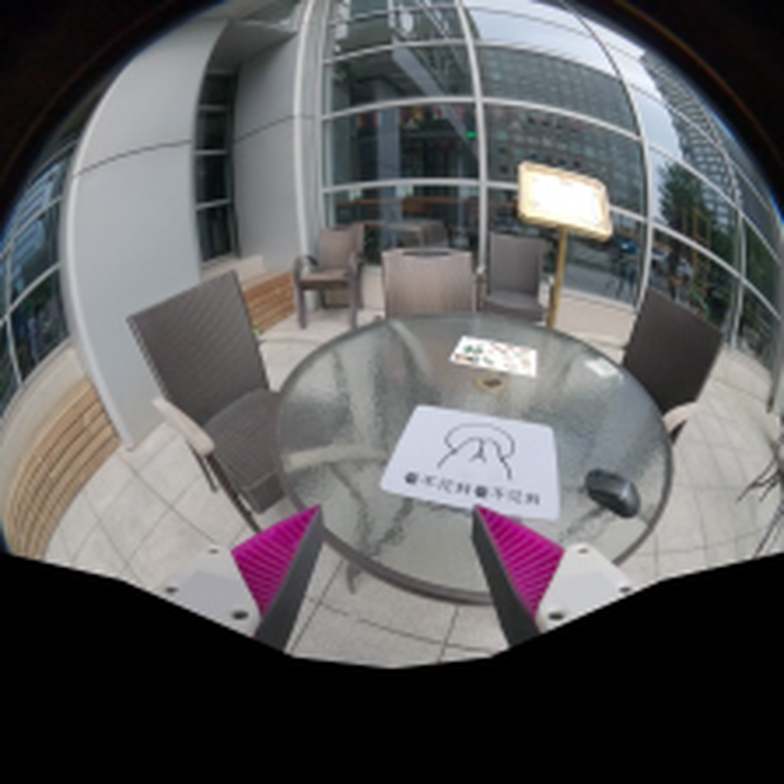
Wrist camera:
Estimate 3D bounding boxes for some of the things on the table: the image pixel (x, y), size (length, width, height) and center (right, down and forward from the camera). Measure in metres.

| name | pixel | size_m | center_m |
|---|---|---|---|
| black computer mouse | [610, 491] | [0.113, 0.047, 0.044] | [0.336, 0.159, 0.354] |

